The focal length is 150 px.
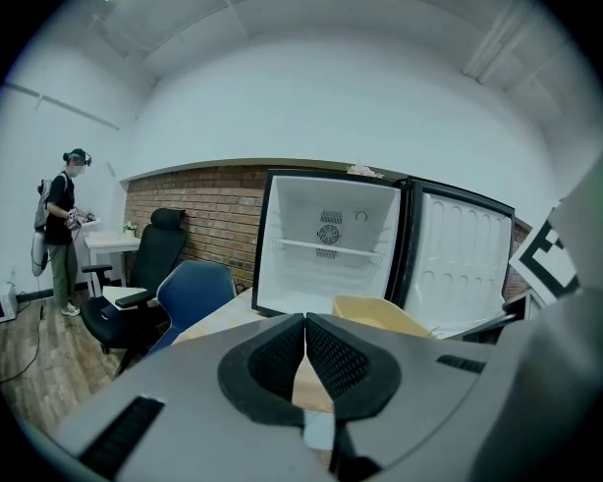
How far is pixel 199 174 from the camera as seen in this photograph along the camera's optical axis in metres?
1.00

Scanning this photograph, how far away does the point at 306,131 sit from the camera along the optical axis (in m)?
0.71

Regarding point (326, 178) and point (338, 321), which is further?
point (326, 178)

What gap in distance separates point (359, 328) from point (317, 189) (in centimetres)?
48.2

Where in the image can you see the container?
(379, 315)

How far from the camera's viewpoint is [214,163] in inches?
34.09

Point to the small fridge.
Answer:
(325, 242)

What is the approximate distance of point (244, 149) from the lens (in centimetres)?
77.6

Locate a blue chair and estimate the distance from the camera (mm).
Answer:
(197,292), 682 mm

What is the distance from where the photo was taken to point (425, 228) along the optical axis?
31.4cm

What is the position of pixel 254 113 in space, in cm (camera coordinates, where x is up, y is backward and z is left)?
(81.7, -75.2, 30.0)

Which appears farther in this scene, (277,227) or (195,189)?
(195,189)

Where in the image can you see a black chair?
(144, 276)

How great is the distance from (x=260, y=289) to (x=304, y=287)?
0.25 metres

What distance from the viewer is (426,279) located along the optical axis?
12.50 inches

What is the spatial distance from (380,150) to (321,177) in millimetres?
510

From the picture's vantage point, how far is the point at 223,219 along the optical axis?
96.6cm

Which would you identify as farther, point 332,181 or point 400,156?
point 400,156

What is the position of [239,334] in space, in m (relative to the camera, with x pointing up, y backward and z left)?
(-0.053, -0.073, 0.035)

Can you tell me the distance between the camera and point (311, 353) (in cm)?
9.5

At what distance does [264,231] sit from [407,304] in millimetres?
461
